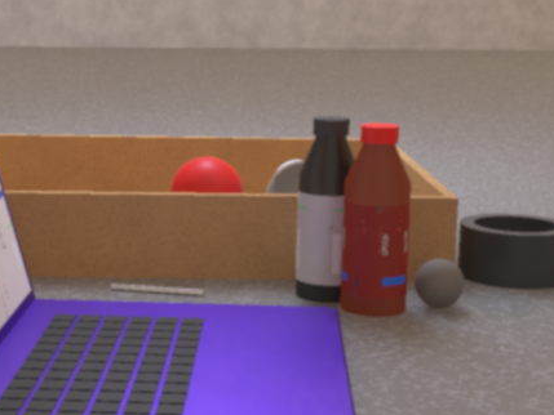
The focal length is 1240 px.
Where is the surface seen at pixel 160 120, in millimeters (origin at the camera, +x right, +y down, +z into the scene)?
(-215, -161, 2276)

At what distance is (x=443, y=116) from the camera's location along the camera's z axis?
2444 mm

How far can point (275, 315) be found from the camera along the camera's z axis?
0.936 m

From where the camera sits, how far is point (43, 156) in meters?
1.454

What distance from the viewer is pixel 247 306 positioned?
95.9 centimetres

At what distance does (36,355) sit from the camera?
81.8cm

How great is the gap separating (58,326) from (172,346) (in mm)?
92

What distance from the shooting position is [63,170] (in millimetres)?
1459

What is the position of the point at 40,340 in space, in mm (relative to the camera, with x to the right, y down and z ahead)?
(-163, 92, 850)

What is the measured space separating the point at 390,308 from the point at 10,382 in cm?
34.0

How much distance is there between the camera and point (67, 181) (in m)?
1.461

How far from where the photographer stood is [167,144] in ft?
4.793

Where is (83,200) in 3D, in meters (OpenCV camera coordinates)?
(-0.169, -0.006, 1.073)

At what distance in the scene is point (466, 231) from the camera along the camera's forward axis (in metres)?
1.109
